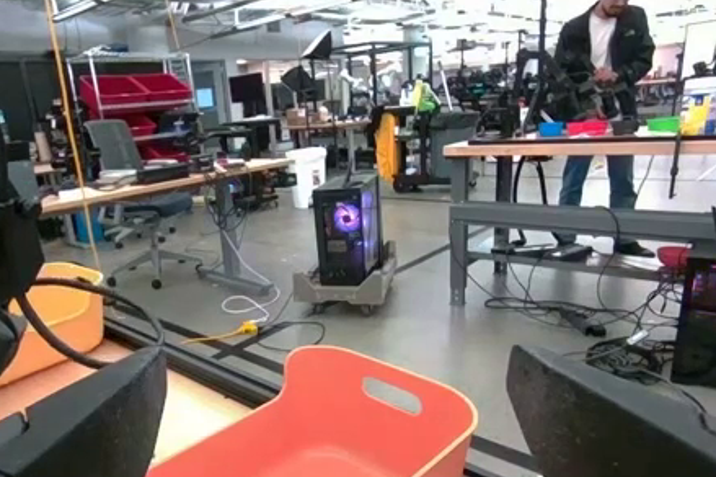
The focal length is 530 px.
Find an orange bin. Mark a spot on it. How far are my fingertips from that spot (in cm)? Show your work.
Where the fingertips would meet: pixel (335, 366), depth ≈ 10.9 cm
Orange bin: pixel (307, 459), depth ≈ 37.4 cm
Ahead = object depth − fingertip depth = 37.4 − 10.9 = 26.5 cm
Right of the fingertips ≈ 0.6 cm
Down from the fingertips ≈ 11.1 cm
Distance = √(ahead² + right² + down²) = √(26.5² + 0.6² + 11.1²) = 28.7 cm
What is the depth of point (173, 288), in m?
3.218
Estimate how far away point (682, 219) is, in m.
1.913
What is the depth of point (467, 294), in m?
2.654
